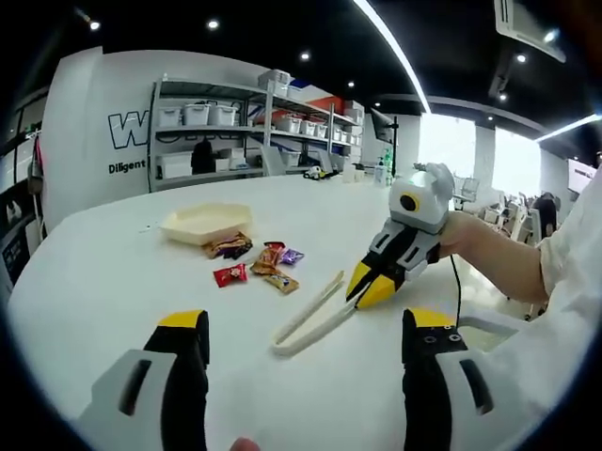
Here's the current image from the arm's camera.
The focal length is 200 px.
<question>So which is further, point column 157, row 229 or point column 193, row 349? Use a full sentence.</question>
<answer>Out of point column 157, row 229 and point column 193, row 349, the one further from the camera is point column 157, row 229.</answer>
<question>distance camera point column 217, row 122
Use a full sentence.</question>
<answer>Relative to the camera, point column 217, row 122 sits at a depth of 71.7 inches.</answer>
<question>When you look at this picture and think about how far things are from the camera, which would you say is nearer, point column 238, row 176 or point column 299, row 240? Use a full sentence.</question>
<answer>In this photo, of point column 238, row 176 and point column 299, row 240, the one closer to the camera is point column 299, row 240.</answer>
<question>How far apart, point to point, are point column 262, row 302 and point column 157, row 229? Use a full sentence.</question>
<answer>The estimated distance from point column 157, row 229 to point column 262, row 302 is 13.8 inches.</answer>
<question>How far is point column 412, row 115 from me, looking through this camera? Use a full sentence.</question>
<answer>Point column 412, row 115 lies at roughly 166.8 inches from the camera.</answer>
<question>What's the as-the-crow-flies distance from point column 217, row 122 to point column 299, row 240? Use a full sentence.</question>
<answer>Going straight from point column 217, row 122 to point column 299, row 240 covers 81.8 inches.</answer>
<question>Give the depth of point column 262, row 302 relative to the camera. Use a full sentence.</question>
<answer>Seen from the camera, point column 262, row 302 lies at a depth of 8.3 inches.</answer>
